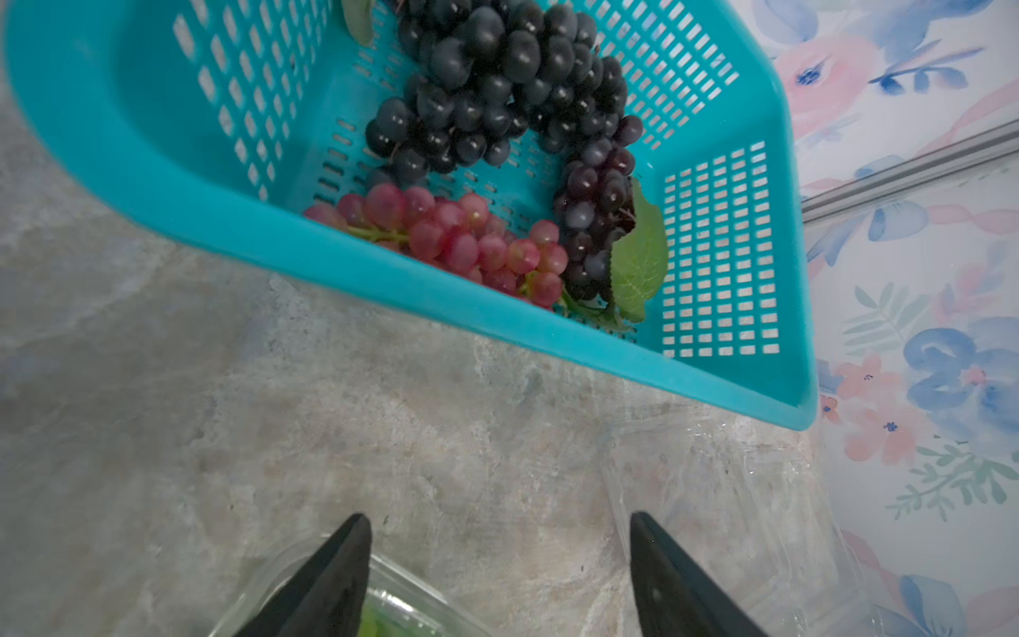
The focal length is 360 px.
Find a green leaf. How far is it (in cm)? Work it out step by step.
Location: (638, 264)
Endpoints: (635, 322), (642, 192)
Size in the image = √((642 − 635)² + (322 − 192)²) = 130 px
Actual size ≈ 7.8 cm
Distance from the camera = focal length × actual size ÷ size in the image = 360 × 7.8 ÷ 130 = 21.6 cm
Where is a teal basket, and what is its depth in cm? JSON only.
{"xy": [203, 107], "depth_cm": 10.2}
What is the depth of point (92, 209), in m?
0.14
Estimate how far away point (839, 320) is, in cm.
55.4
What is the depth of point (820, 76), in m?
0.42
